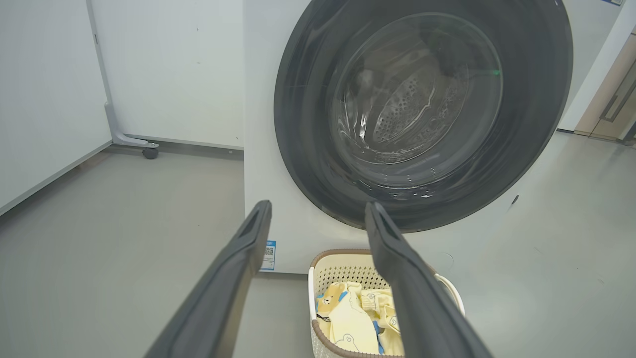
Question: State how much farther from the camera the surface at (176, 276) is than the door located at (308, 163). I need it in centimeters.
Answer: 16.0

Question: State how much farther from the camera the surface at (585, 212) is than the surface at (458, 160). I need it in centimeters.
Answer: 70.4

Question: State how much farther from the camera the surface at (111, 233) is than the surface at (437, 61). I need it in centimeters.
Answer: 27.7

